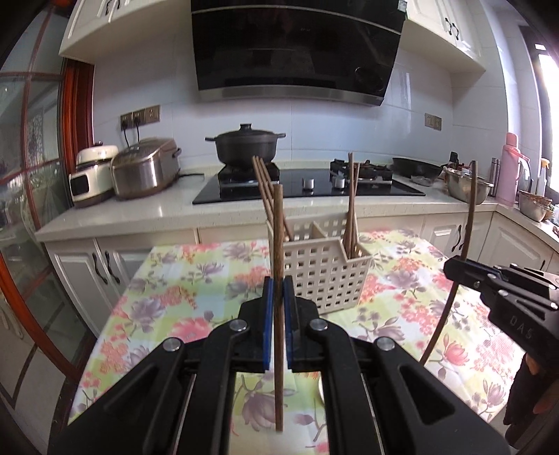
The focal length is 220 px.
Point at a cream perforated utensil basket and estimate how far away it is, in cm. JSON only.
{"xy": [327, 278], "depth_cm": 29.8}
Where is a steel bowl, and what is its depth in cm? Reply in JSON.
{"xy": [458, 183], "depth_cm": 62.4}
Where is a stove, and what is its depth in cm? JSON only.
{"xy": [230, 185], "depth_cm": 71.2}
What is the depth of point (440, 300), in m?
0.330
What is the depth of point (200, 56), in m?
0.629
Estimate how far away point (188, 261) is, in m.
0.494
